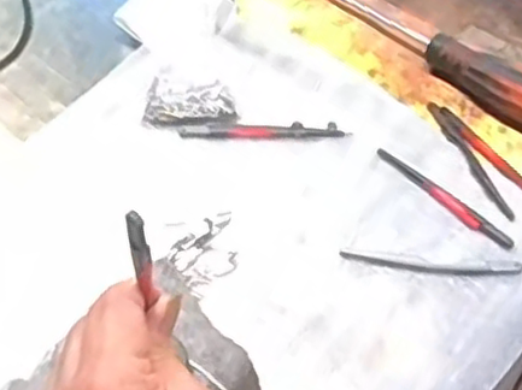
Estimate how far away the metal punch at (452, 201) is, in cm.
48.9
